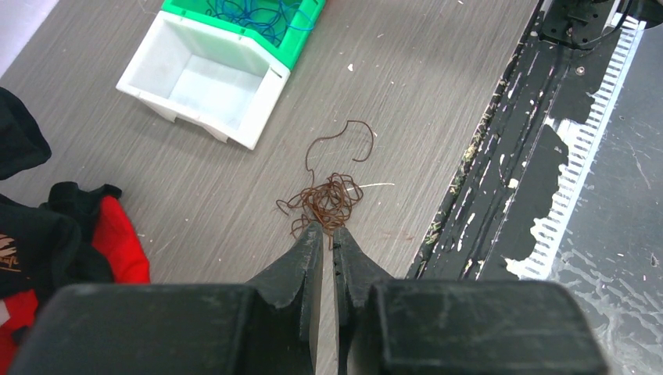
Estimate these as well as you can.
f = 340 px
Operator: in the photo, does the white bin at (203, 74) have to go down or up to get to the red garment at (116, 242)? Format: JSON
Robot: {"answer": "down"}
Operator: Is the white bin at (203, 74) to the left or right of the gripper in the image? Format: JSON
Robot: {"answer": "left"}
Operator: From the gripper, is the red garment at (116, 242) toward the left or right edge of the image? Format: JSON
Robot: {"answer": "left"}
